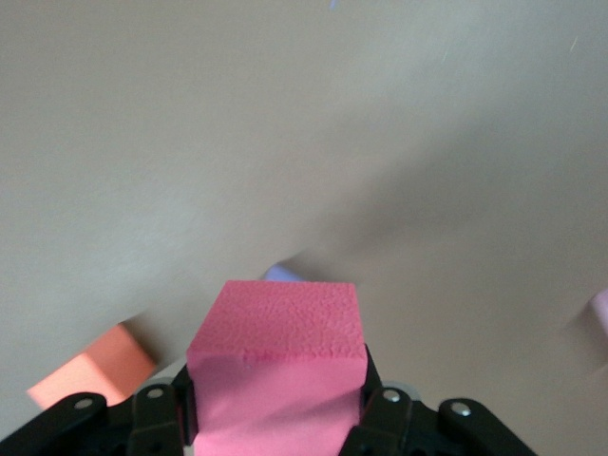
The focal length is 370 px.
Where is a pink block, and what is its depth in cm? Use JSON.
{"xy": [277, 358], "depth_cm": 12.4}
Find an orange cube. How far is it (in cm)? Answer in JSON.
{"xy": [112, 366], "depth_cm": 32.9}
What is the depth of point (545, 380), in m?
0.390
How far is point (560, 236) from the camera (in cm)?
36.6
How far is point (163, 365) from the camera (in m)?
0.375
